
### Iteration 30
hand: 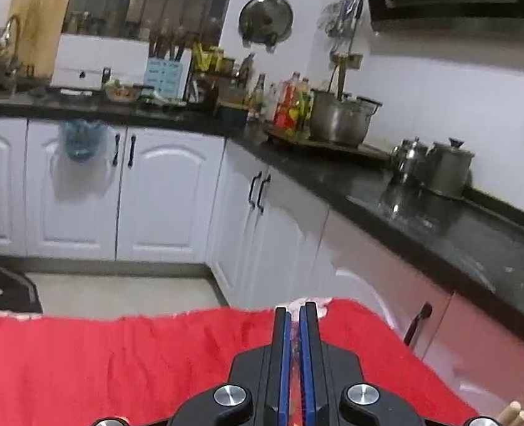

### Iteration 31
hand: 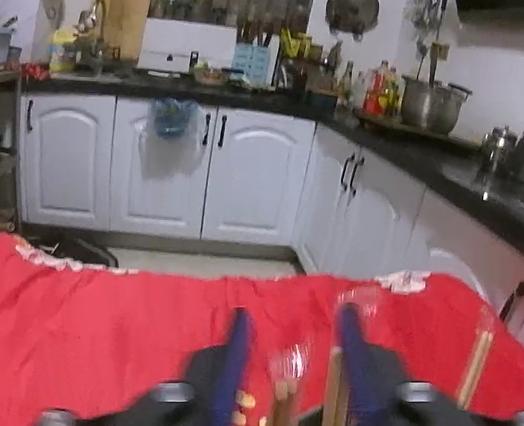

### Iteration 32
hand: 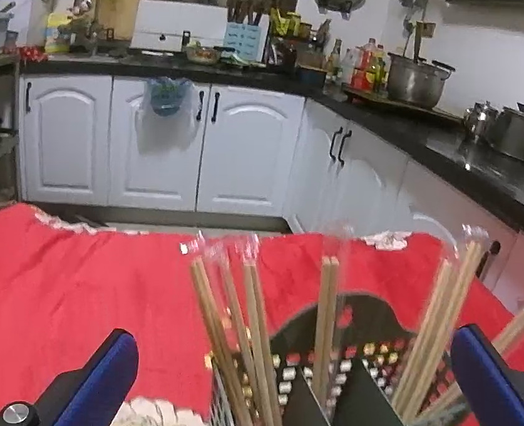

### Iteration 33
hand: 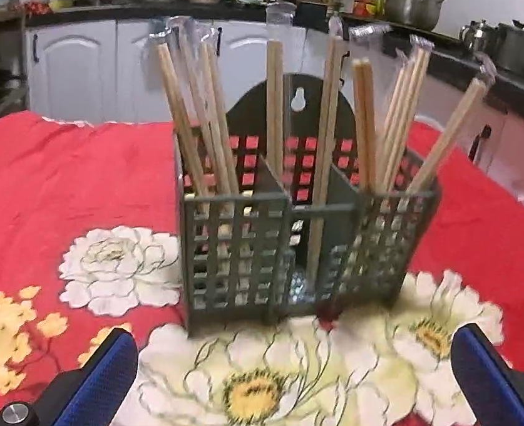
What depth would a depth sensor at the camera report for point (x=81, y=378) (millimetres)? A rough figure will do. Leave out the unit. 82
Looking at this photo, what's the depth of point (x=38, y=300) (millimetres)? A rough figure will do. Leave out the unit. 258
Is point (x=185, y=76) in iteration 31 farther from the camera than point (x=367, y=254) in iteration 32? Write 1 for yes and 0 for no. 1
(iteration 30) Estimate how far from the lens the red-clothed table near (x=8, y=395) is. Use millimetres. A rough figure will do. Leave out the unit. 313
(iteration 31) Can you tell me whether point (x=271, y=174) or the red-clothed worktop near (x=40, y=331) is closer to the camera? red-clothed worktop near (x=40, y=331)
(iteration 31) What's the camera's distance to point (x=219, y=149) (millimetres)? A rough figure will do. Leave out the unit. 1550
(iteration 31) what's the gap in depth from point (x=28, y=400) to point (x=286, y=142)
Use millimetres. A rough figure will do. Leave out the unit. 1312
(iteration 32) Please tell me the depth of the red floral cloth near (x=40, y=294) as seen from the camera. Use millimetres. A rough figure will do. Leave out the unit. 390
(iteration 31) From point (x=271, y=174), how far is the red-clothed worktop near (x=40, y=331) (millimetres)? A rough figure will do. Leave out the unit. 1335
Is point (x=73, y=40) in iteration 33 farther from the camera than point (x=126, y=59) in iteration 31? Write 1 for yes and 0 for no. 0
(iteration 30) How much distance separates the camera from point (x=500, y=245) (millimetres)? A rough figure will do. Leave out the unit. 673
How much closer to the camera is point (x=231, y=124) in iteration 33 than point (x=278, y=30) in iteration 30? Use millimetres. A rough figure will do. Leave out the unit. 1713
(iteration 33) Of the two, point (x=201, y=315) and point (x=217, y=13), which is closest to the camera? point (x=201, y=315)
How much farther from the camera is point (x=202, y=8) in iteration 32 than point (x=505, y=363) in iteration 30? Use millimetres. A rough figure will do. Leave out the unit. 1442
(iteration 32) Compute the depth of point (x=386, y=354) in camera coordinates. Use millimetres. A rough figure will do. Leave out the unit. 274
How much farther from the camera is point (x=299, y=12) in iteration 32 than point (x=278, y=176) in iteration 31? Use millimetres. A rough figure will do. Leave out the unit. 319
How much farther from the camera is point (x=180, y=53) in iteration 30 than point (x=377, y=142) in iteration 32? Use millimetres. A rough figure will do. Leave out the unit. 861
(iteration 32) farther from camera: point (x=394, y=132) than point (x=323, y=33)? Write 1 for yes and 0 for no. 0
